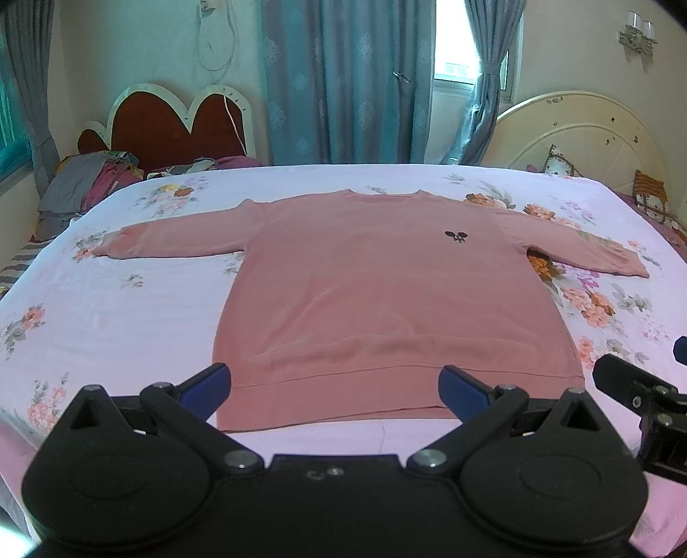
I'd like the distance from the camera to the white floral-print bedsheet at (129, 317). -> Roughly 412mm from the viewpoint.
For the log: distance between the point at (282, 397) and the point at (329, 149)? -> Roughly 1527mm.
